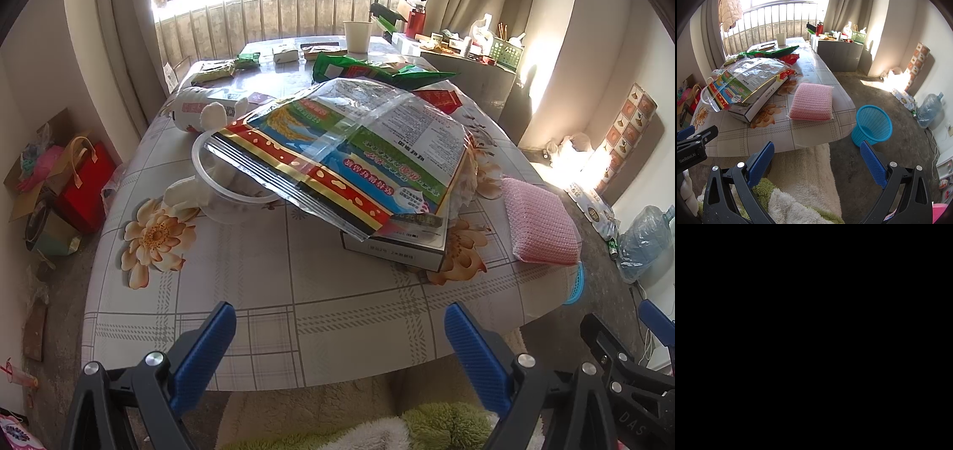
distance between the pink sponge at [813, 103] and the floor at [884, 96] - 116.0 cm
closer to camera (the blue basket at [873, 124] vs the pink sponge at [813, 103]) - the pink sponge
sensor-to-spot at [790, 146] distance - 18.5 cm
deeper object, the white box at [757, 107] vs the floor at [884, 96] - the floor
the spot at [743, 164] depth - 6.1 cm
